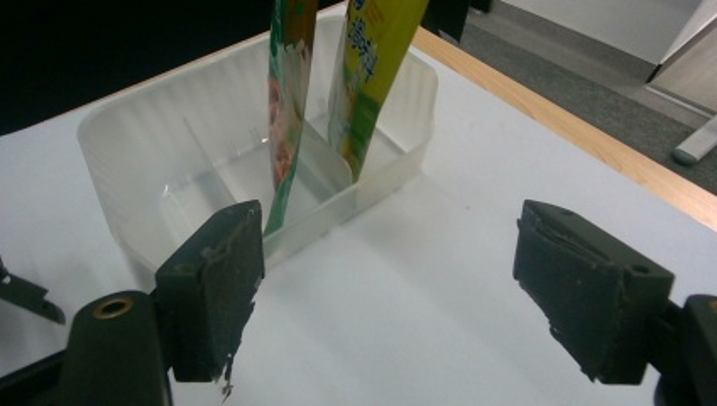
what's the real distance point (x=325, y=264) to point (x=602, y=51)
[mm] Just the number.
1651
Find the distance between point (x=286, y=356) and the camera. [mm] Just the number.
244
Which is nearer in depth, point (x=602, y=51) or point (x=146, y=186)?
point (x=146, y=186)
